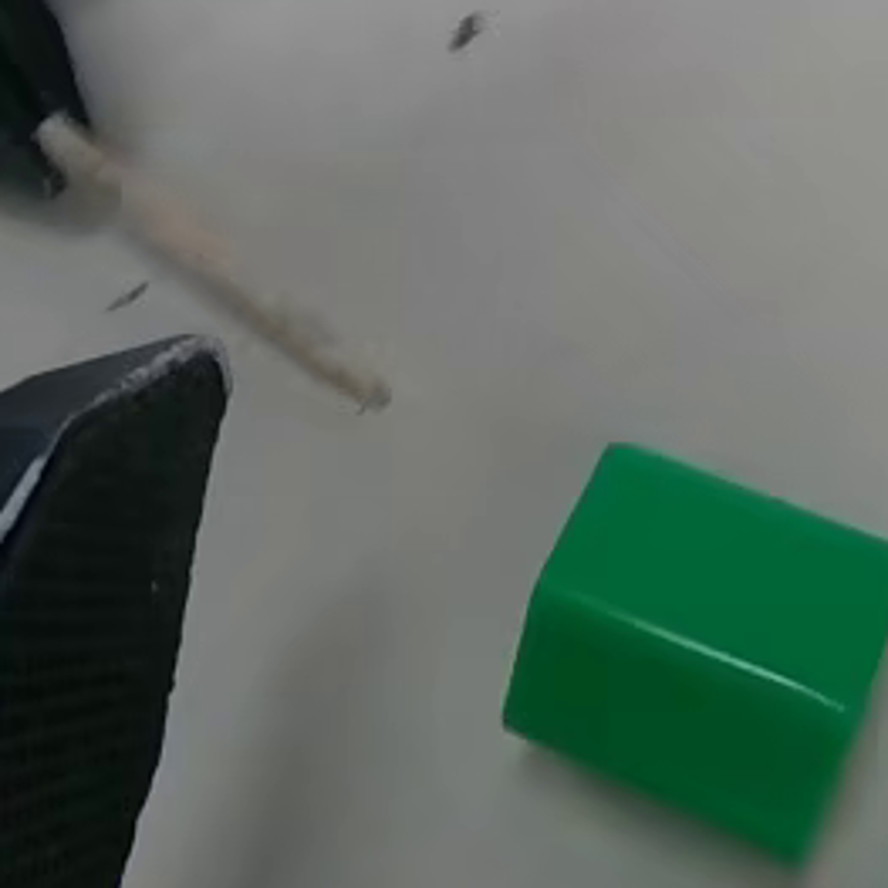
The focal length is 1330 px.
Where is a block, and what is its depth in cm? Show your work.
Location: (707, 639)
Opposite edges: (536, 589), (864, 714)
Apparent span = √((864 − 536)² + (714 − 589)²) = 351 px
Physical span ≈ 2.9 cm
Depth = focal length × physical span ÷ apparent span = 1330 × 2.9 ÷ 351 = 11.0 cm
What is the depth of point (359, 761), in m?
0.12
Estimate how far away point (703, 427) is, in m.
0.15
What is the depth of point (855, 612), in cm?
11.1
